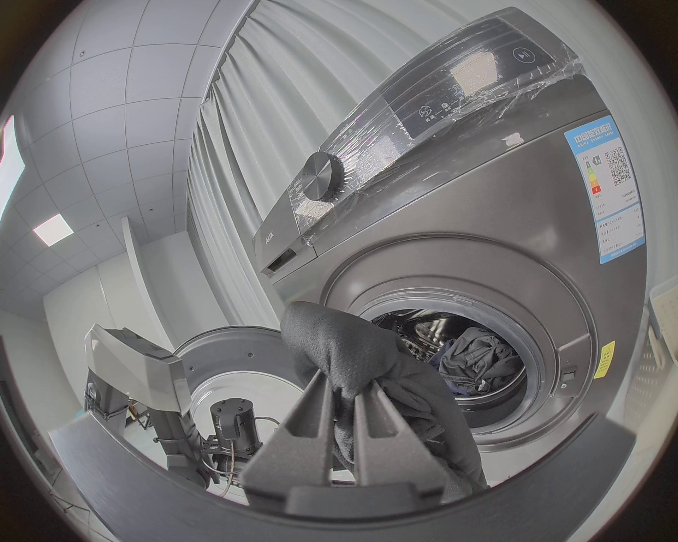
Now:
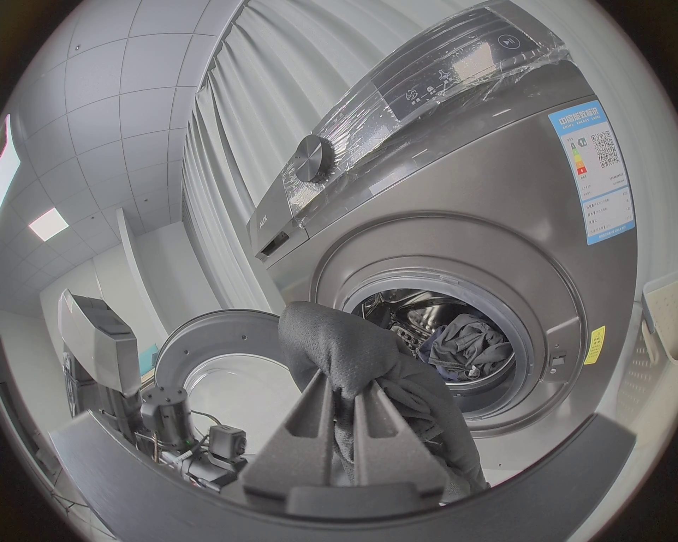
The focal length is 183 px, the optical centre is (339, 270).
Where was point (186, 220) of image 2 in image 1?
[191, 229]
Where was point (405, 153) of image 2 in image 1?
[417, 173]
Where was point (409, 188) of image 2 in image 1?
[422, 209]
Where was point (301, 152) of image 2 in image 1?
[309, 169]
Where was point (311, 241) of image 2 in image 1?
[320, 260]
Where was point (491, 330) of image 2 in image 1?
[500, 344]
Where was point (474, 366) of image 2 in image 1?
[483, 381]
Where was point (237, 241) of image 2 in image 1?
[242, 253]
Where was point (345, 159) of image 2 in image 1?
[356, 177]
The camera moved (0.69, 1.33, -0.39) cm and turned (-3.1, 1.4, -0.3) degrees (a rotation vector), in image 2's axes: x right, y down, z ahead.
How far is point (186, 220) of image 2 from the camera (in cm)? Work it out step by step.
Match in image 1: (191, 229)
Lens distortion: too large to triangulate
Depth: about 305.2 cm
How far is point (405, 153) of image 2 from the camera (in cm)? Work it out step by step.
Match in image 1: (417, 173)
Lens distortion: too large to triangulate
Depth: about 14.9 cm
